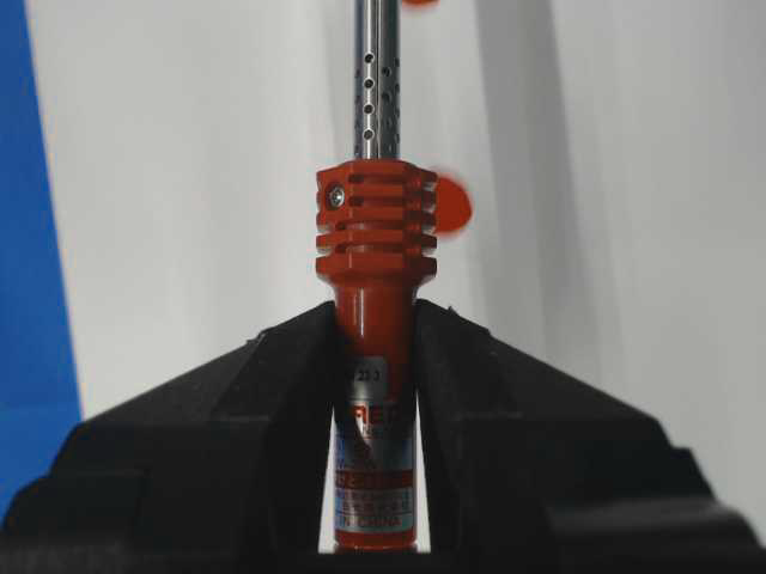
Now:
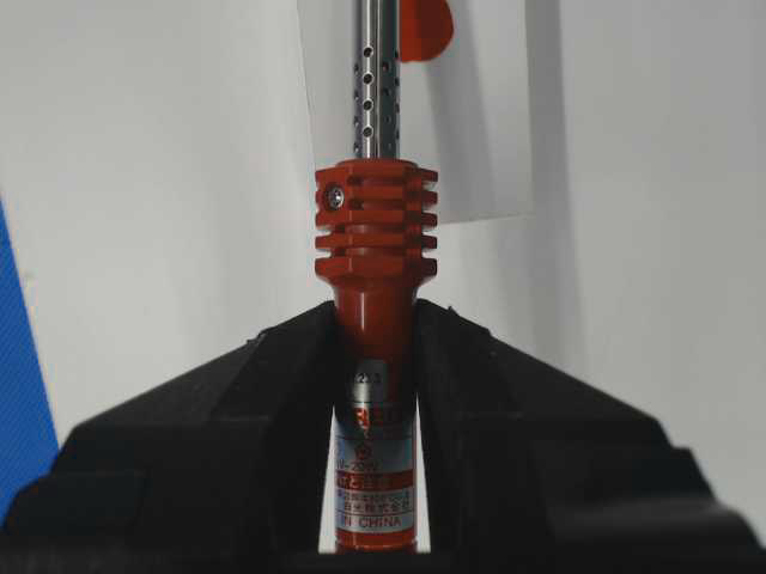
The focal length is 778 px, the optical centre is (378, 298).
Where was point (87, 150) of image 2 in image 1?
[156, 315]
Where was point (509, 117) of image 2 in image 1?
[525, 287]
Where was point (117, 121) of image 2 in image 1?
[183, 290]
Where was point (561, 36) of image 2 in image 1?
[569, 216]
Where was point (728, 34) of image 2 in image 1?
[717, 213]
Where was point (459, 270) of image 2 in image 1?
hidden
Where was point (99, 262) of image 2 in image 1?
hidden
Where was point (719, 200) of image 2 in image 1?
[723, 358]
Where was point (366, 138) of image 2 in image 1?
moved
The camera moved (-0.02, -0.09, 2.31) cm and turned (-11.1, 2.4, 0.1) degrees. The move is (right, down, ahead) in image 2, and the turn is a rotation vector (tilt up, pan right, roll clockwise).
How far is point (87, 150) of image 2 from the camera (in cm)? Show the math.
Match in image 1: (156, 315)
Lens distortion: small
Corrected for the turn = (156, 315) rotated by (11.1, -2.4, -0.1) degrees = (117, 163)
Disparity in x = 117 − 87 = 30 px
Pixels from centre = 117 − 378 = -261 px
Depth = (focal length × move right − pixels from centre × move ahead) ÷ disparity = (778 × (-0.02) − (-261) × 2.31) ÷ 30 = (-15.56 − (-602.91)) ÷ 30 = 587.35 ÷ 30 = 19.6 cm
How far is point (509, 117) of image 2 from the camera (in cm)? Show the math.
Match in image 1: (525, 287)
Lens distortion: small
Corrected for the turn = (525, 287) rotated by (11.1, -2.4, -0.1) degrees = (494, 134)
Disparity in y = 134 − 117 = 17 px
Pixels from centre = 134 − 298 = -164 px
Depth = (focal length × move down − pixels from centre × move ahead) ÷ disparity = (778 × (-0.09) − (-164) × 2.31) ÷ 17 = (-70.02 − (-378.84)) ÷ 17 = 308.82 ÷ 17 = 18.2 cm
